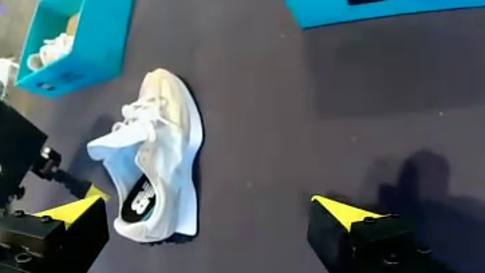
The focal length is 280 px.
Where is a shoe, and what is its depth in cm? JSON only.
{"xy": [150, 150], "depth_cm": 37.8}
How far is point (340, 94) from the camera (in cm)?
34.9
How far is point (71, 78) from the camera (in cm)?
64.0
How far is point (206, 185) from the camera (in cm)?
42.4
